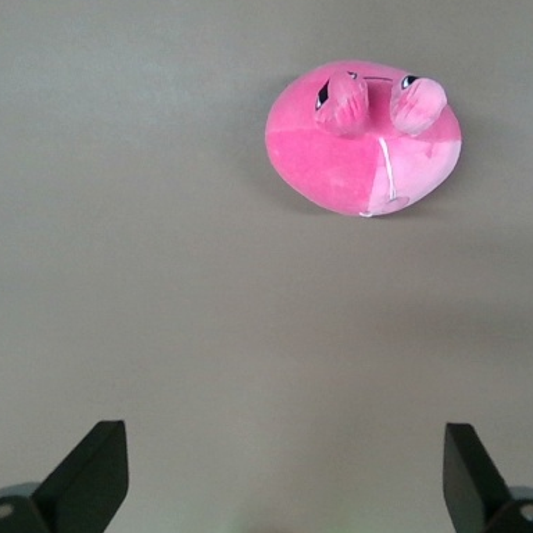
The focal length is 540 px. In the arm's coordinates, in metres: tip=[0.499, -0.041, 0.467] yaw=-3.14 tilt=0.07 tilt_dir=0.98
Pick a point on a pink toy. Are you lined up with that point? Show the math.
Pink toy: at (362, 135)
Going straight down, the gripper lands at: (326, 247)
Offset right in the image: about 0.037 m
Offset up in the image: about 0.117 m
Image right, in the arm's axes = (cos(yaw), sin(yaw)) = (cos(-3.14), sin(-3.14)) = (-1.000, -0.002)
Image up, in the arm's axes = (-sin(yaw), cos(yaw)) = (0.002, -1.000)
Move = offset right * image right + offset up * image up = 0.037 * (-1.000, -0.002) + 0.117 * (0.002, -1.000) = (-0.037, -0.117) m
New position = tip + move = (0.499, -0.041) + (-0.037, -0.117) = (0.462, -0.158) m
Distance to move = sqrt((-0.037)^2 + (-0.117)^2) = 0.123 m
Lined up (within 0.02 m)? 0.123 >= 0.02, so no
